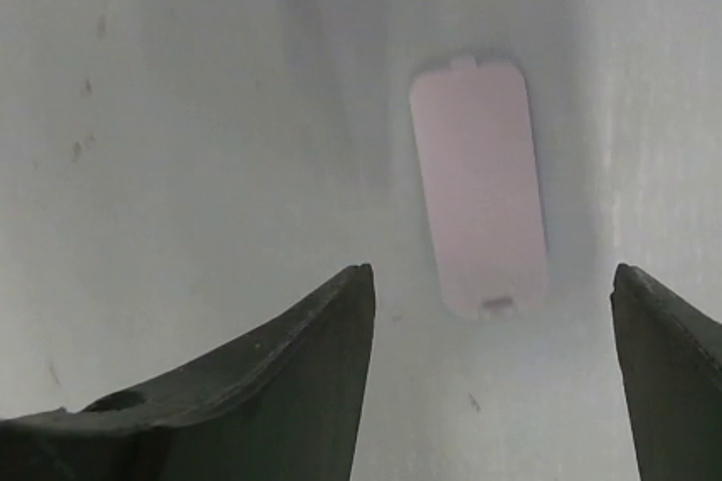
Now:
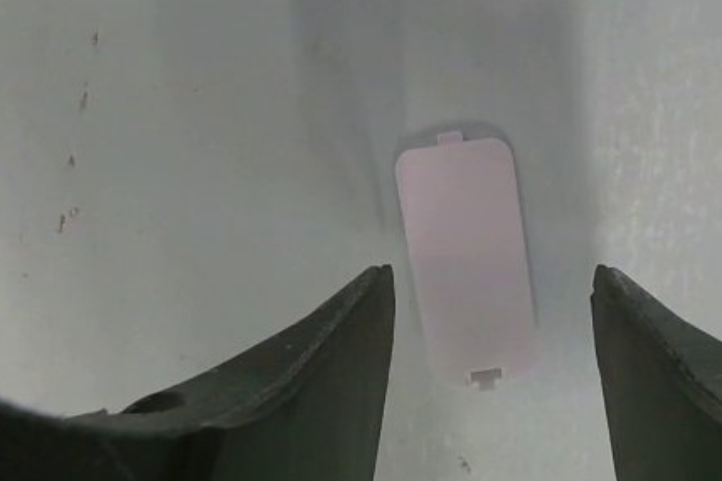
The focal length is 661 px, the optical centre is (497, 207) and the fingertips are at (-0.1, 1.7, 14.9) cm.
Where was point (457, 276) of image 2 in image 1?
[470, 204]
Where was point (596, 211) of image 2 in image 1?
[606, 139]
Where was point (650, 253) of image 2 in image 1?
[659, 182]
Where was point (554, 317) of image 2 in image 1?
[566, 246]
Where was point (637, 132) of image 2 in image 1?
[646, 59]
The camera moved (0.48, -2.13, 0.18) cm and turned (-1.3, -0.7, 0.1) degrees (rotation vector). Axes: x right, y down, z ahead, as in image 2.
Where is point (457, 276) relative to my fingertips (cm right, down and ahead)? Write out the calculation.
In image 1: (470, 204)
Lens distortion: small
With the camera's turn undone = (470, 204) rotated by (1.3, 0.7, -0.1) degrees = (478, 189)
Disparity in y = 189 − 276 = -87 px
Pixels from centre = 189 − 207 = -18 px
Depth = (focal length × move down − pixels from centre × move ahead) ÷ disparity = (661 × (-2.13) − (-18) × 0.18) ÷ (-87) = (-1407.93 − (-3.24)) ÷ (-87) = -1404.69 ÷ (-87) = 16.1 cm
Right of the camera = (x − centre x) × depth ÷ focal length = (457 − 497) × 16.1 ÷ 661 = -1.0 cm
Down from the camera = (y − centre y) × depth ÷ focal length = (276 − 207) × 16.1 ÷ 661 = 1.7 cm
From the fingertips = (right, down, depth) − fingertips = (-1.0, 1.7, 16.1) − (-0.1, 1.7, 14.9) = (-0.9, 0.0, 1.2) cm
Between the fingers? maybe
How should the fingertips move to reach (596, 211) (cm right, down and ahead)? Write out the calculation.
In image 1: (606, 139)
Lens distortion: small
With the camera's turn undone = (606, 139) rotated by (1.3, 0.7, -0.1) degrees = (614, 123)
Disparity in y = 123 − 211 = -88 px
Pixels from centre = 123 − 207 = -84 px
Depth = (focal length × move down − pixels from centre × move ahead) ÷ disparity = (661 × (-2.13) − (-84) × 0.18) ÷ (-88) = (-1407.93 − (-15.12)) ÷ (-88) = -1392.81 ÷ (-88) = 15.8 cm
Right of the camera = (x − centre x) × depth ÷ focal length = (596 − 497) × 15.8 ÷ 661 = 2.4 cm
Down from the camera = (y − centre y) × depth ÷ focal length = (211 − 207) × 15.8 ÷ 661 = 0.1 cm
From the fingertips = (right, down, depth) − fingertips = (2.4, 0.1, 15.8) − (-0.1, 1.7, 14.9) = (2.5, -1.6, 0.9) cm
Between the fingers? no
